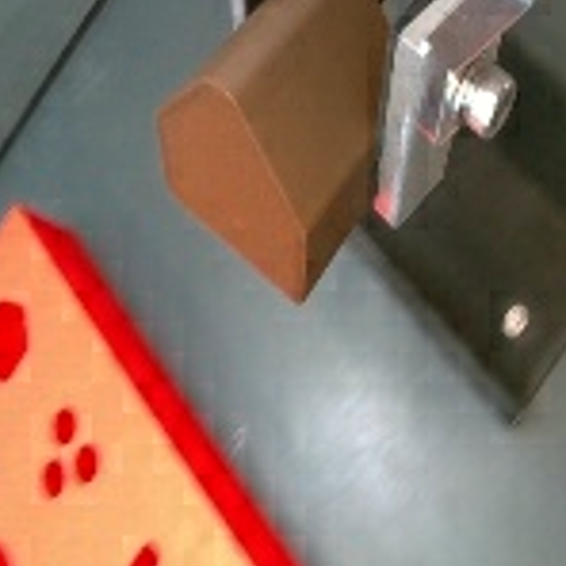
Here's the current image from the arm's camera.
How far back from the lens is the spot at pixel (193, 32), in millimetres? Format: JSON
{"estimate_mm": 381}
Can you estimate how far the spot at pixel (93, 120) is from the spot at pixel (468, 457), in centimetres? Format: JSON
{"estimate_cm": 28.1}
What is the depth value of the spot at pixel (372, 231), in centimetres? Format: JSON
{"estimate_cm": 31.7}
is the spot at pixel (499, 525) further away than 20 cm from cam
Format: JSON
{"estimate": true}
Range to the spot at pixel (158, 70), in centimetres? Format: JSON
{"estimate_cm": 38.6}
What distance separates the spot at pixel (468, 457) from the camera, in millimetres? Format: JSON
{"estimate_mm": 294}
